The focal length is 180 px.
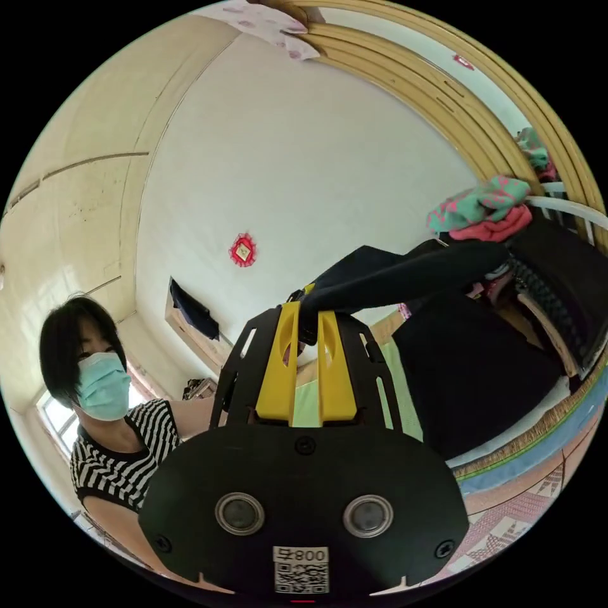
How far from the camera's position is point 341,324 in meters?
0.100

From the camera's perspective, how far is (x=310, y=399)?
3.132 ft

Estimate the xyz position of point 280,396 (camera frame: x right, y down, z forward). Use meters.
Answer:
(-0.010, 0.034, 0.065)

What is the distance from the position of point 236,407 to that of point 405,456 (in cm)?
6.1

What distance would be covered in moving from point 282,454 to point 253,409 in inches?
0.91

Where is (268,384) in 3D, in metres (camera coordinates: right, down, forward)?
(-0.016, 0.031, 0.069)

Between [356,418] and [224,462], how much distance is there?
0.049 meters

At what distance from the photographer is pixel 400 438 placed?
45 millimetres

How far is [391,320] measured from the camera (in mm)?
971

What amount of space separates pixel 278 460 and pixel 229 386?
3.9cm

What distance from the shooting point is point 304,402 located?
3.186 ft

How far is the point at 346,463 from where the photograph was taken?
0.130ft

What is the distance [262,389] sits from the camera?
0.219ft

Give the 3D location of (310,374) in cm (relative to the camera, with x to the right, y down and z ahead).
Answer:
(2.0, 45.3, 119.1)

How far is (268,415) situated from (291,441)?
1.7 cm

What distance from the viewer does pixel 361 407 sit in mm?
61

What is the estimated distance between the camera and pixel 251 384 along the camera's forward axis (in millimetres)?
68
